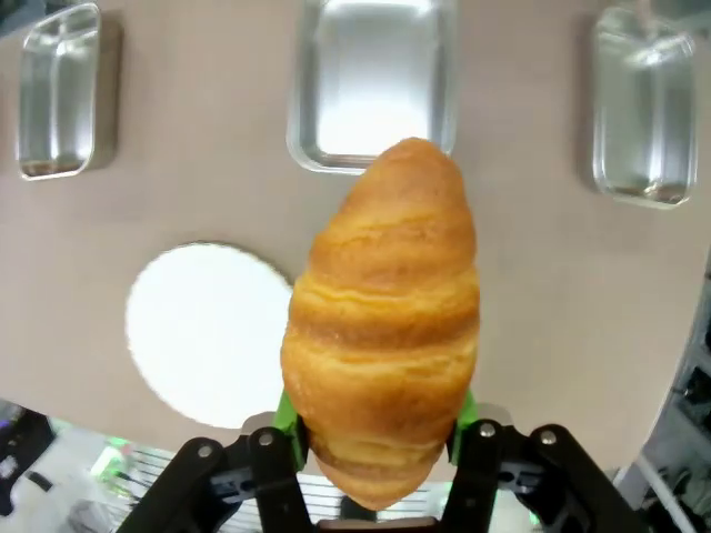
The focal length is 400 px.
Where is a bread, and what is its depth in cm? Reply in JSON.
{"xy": [383, 322], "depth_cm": 9.9}
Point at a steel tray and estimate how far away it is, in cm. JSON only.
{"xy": [372, 83], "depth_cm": 34.3}
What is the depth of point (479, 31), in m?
0.320
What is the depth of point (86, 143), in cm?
36.7
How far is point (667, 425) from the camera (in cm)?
124.0
